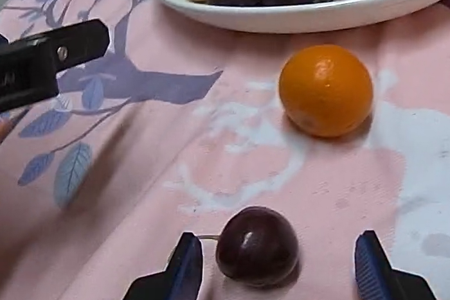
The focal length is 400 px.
Operator: how wide is the dark round fruit at (256, 251), more than 1.7 cm? True or false?
Robot: true
Operator: I'd like to know the width of the orange at (324, 83). (Unit: centimetres) Number only.
Robot: 3.9
Operator: Depth of the dark round fruit at (256, 251) from the viewer in centimetres? Number only.
Robot: 12.3
